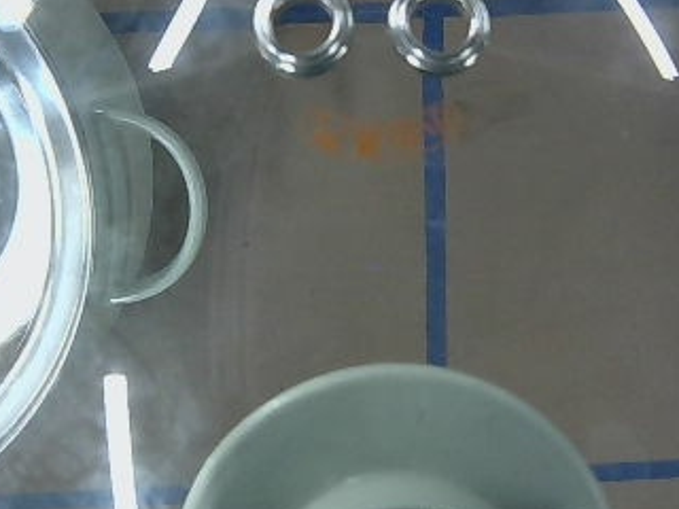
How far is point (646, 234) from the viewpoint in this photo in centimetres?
46.5

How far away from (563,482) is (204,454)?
0.197 metres

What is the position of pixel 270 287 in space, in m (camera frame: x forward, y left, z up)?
(0.420, 0.030, -0.014)

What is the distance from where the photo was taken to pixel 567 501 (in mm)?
157

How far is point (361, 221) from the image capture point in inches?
18.12

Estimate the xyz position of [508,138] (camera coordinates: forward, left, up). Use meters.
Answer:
(0.446, -0.077, 0.053)

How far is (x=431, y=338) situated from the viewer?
48.1 centimetres

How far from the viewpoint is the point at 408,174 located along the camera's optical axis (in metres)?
0.456

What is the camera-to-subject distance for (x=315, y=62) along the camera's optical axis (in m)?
0.247

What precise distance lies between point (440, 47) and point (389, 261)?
0.212m

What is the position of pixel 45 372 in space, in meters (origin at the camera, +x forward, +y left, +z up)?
(0.301, 0.090, -0.036)

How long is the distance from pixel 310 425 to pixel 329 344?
30.8 cm

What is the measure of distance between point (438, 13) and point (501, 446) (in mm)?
139

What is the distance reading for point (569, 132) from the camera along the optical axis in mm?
438

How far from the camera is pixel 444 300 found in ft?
1.567

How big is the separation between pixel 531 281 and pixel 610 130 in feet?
0.281

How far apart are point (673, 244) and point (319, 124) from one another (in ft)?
0.585

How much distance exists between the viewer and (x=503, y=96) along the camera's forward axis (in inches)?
16.76
